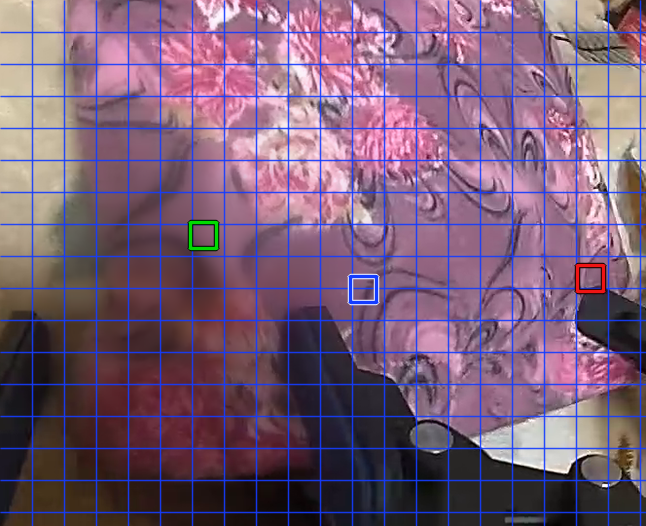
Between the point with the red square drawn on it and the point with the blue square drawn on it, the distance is 5 in.
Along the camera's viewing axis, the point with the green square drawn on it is 4 in out.
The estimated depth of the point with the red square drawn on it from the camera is 8 in.
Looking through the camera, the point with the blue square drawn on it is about 5 in away.
